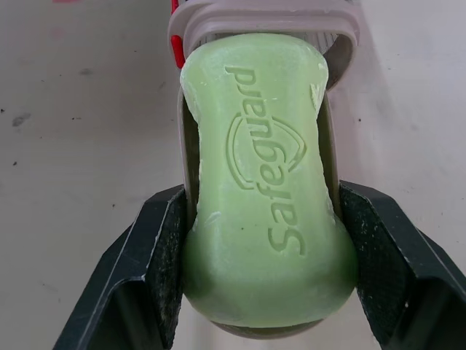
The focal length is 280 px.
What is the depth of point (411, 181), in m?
0.136
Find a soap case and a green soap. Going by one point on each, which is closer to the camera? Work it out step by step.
Soap case: at (325, 23), depth ~ 9.2 cm
Green soap: at (269, 257), depth ~ 6.9 cm
Compare the depths: 6.9 < 9.2
Closer to the camera: green soap
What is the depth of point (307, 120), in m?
0.084
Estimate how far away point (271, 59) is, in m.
0.087
